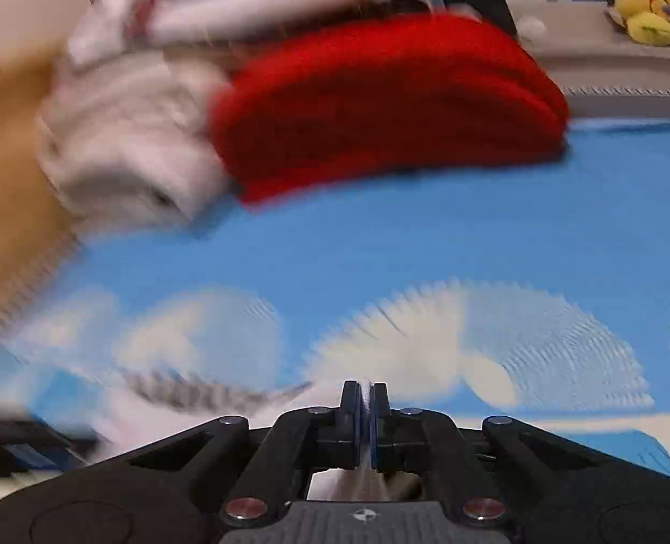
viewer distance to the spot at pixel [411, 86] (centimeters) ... 52.4
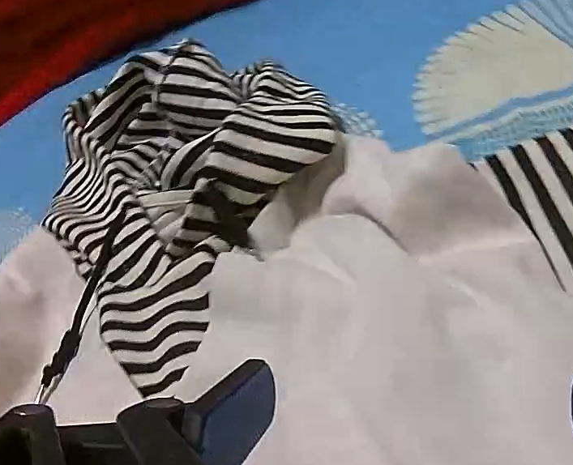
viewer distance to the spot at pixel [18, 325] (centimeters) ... 35.1
